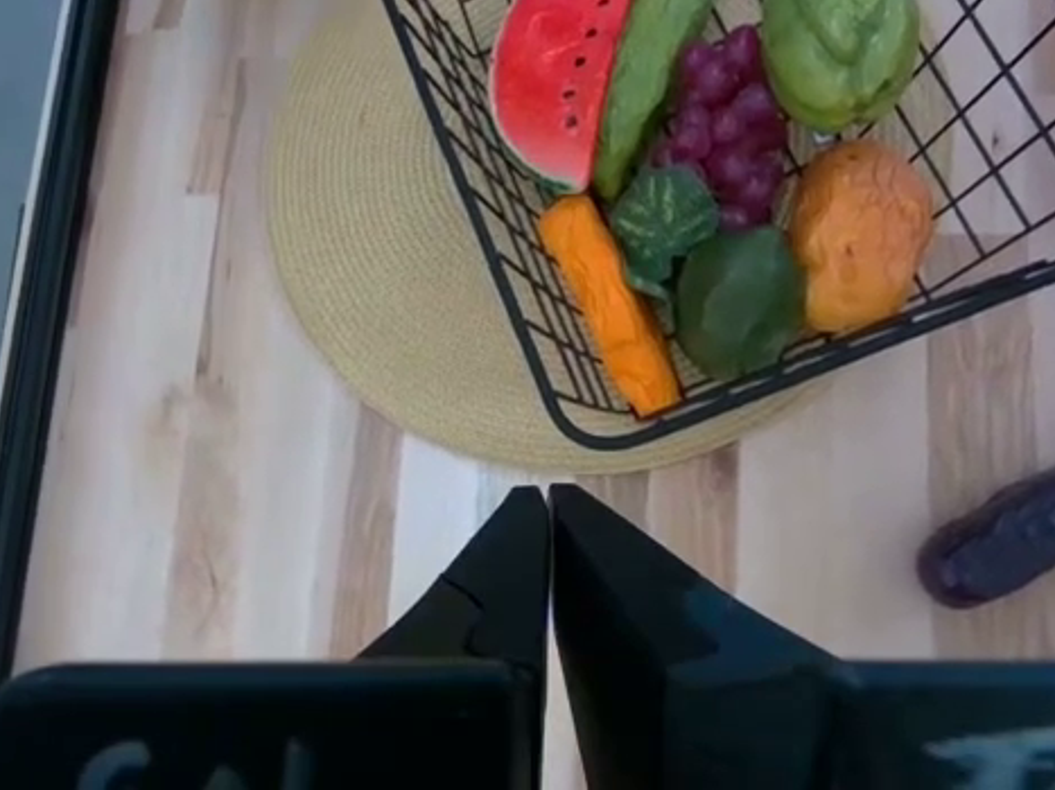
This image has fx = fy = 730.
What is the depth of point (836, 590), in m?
0.35
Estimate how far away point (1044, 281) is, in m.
0.24
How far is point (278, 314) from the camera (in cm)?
42.8
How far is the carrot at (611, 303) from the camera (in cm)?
34.5
